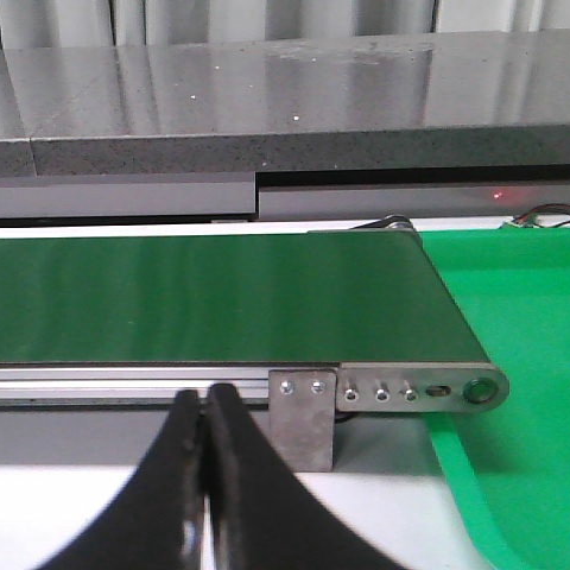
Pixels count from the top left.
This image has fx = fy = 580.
Prompt: What's the grasp width for the metal bracket near x=301, y=394 (centimetres)? Roughly is fine. Format: JSON
Response: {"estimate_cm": 3}

